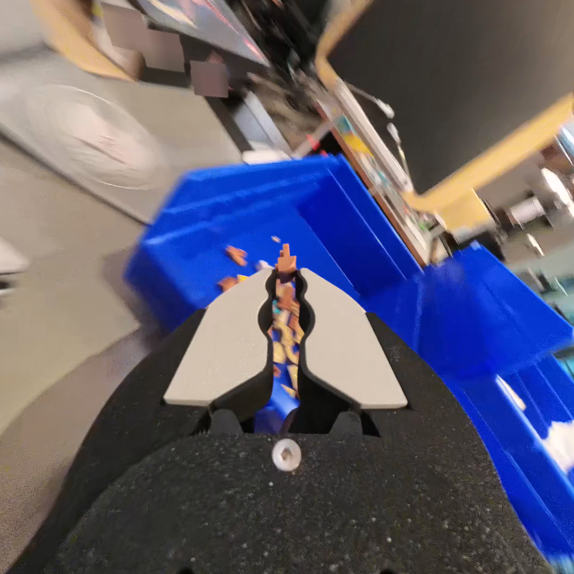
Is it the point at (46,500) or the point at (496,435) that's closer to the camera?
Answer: the point at (46,500)
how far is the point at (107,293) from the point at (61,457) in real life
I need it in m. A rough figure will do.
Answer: approx. 0.11 m
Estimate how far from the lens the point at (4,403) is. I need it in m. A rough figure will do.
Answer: approx. 0.14 m
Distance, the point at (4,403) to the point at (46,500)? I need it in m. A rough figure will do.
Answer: approx. 0.06 m
